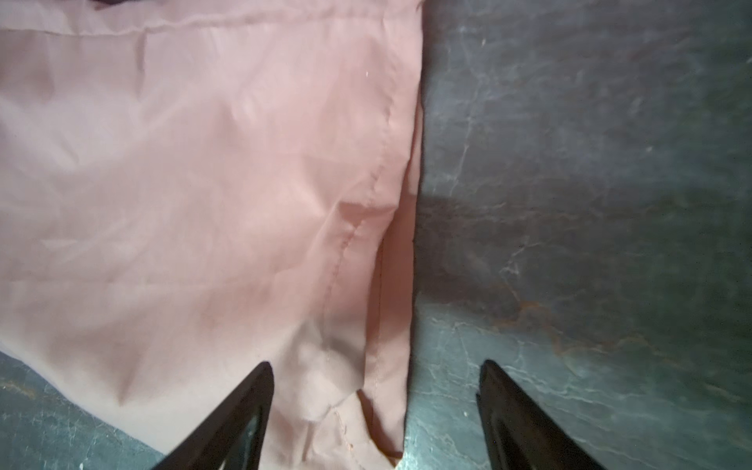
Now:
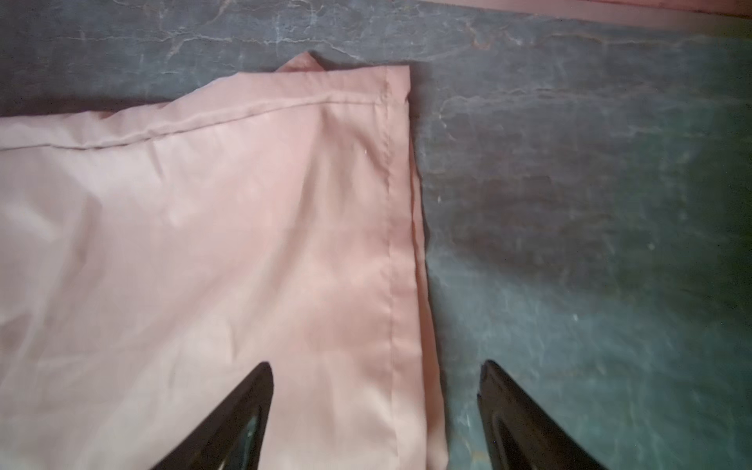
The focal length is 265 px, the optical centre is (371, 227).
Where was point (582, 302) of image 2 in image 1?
[658, 132]
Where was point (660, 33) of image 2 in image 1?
out of view
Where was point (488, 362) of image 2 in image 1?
on the gripper
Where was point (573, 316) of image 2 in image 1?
[647, 149]
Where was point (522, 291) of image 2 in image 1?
[583, 129]
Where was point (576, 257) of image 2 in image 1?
[651, 83]
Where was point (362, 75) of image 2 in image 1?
out of view
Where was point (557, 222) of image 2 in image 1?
[628, 49]
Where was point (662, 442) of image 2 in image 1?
out of view
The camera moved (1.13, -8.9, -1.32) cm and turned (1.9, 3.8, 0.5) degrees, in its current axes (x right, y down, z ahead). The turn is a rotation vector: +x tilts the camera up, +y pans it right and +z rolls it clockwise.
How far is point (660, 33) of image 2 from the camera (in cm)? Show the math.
Match in image 1: out of view, so can't triangulate
Depth ≈ 18.4 cm
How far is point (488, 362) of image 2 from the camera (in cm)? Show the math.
Match in image 1: it moves with the camera, so can't triangulate
Depth ≈ 9.4 cm
